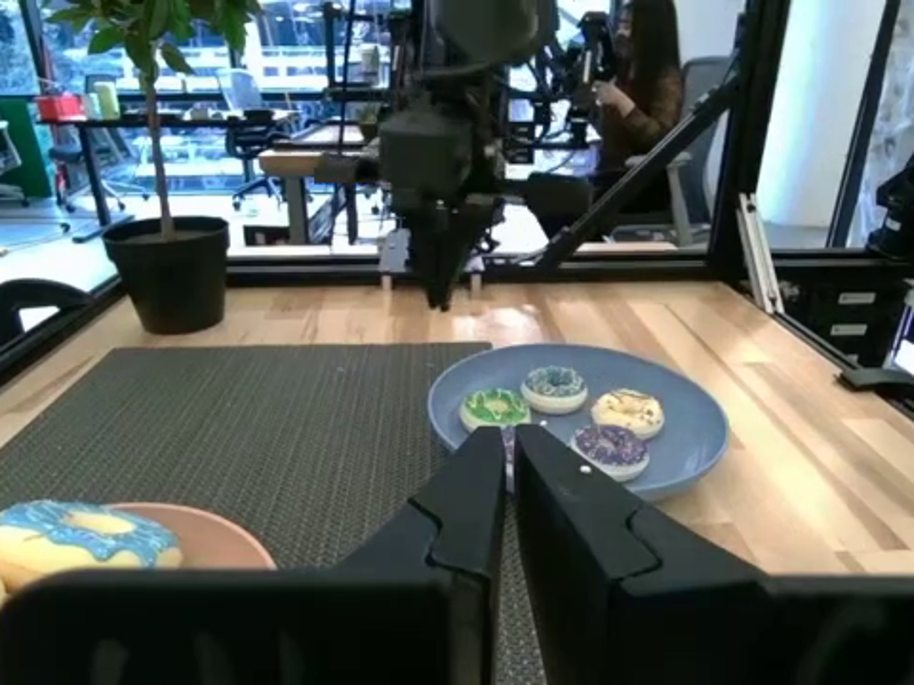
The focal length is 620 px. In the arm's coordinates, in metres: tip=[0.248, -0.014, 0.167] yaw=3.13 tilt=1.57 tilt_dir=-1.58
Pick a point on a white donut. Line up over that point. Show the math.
White donut: pixel (46, 535)
Spot straight below the gripper: below the image
Offset right in the image ≈ -0.171 m
Offset up in the image ≈ 0.104 m
Image right, in the arm's axes = (cos(yaw), sin(yaw)) = (cos(3.13), sin(3.13)) = (-1.000, 0.012)
Image up, in the arm's axes = (-sin(yaw), cos(yaw)) = (-0.012, -1.000)
Move = offset right · image right + offset up · image up = -0.171 · (-1.000, 0.012) + 0.104 · (-0.012, -1.000) = (0.170, -0.106) m
Target = tip + move = (0.248, -0.014) + (0.170, -0.106) = (0.418, -0.120) m
Length of the move = √(0.170² + (-0.106)²) = 0.200 m
Lined up already (within 0.02 m)? 0.200 ≥ 0.02, so no
